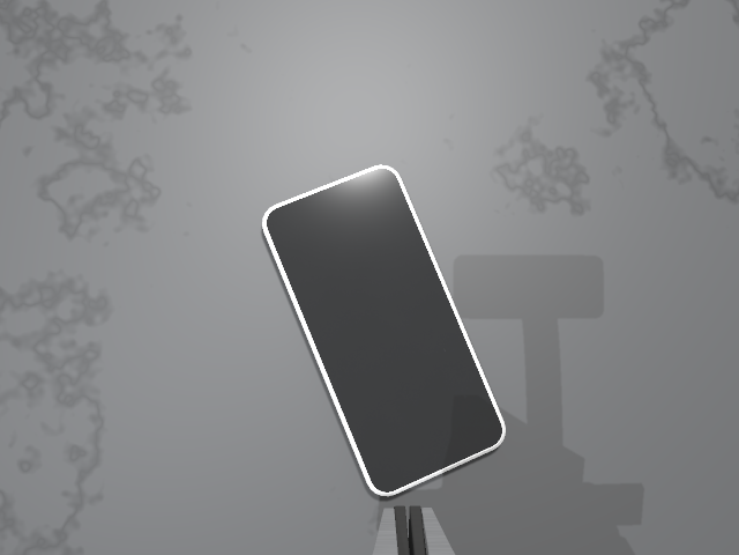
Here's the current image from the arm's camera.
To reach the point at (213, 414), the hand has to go left.
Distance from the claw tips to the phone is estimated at 175 millimetres.
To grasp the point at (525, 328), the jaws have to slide right.
